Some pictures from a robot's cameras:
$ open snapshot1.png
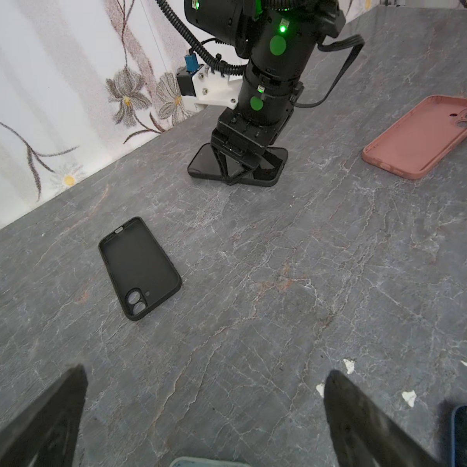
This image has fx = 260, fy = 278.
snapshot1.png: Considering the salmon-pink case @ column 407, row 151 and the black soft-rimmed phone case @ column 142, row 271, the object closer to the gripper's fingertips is the black soft-rimmed phone case.
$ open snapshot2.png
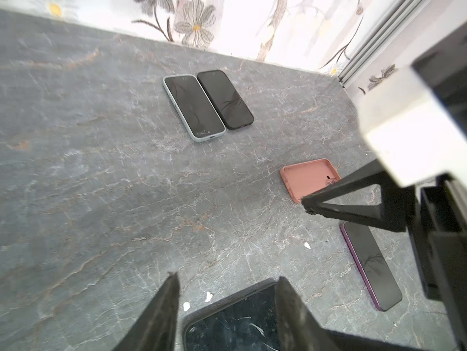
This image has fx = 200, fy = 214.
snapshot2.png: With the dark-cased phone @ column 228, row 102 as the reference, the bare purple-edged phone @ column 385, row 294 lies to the right in the picture.
